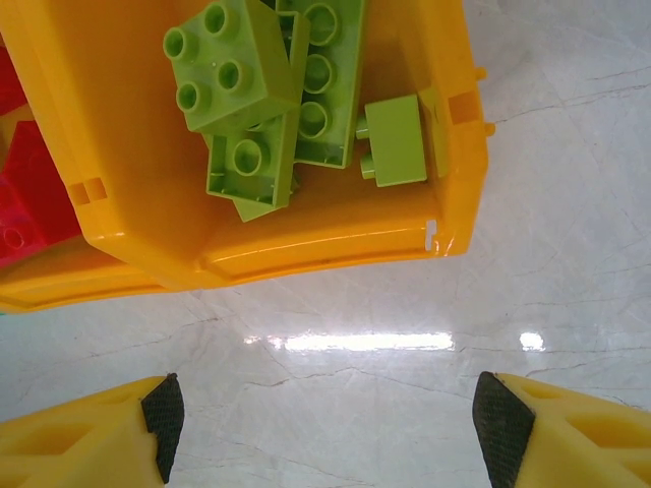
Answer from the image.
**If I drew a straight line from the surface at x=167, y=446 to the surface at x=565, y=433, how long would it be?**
77mm

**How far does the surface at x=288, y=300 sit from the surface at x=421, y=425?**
105mm

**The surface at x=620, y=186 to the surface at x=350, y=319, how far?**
138mm

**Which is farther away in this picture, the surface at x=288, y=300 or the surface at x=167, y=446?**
the surface at x=288, y=300

